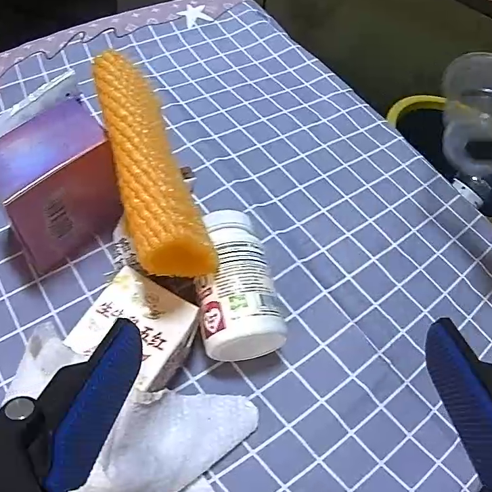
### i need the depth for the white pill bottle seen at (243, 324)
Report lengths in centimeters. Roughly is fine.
approximately 21 centimeters

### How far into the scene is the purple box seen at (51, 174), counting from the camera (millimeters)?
approximately 206 millimeters

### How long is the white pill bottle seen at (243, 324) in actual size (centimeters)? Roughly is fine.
approximately 9 centimeters

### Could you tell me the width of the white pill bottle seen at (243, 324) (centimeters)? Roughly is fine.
approximately 4 centimeters

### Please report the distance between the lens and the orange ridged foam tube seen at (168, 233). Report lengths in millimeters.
approximately 183 millimeters

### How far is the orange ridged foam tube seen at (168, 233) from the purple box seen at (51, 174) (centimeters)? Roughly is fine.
approximately 9 centimeters

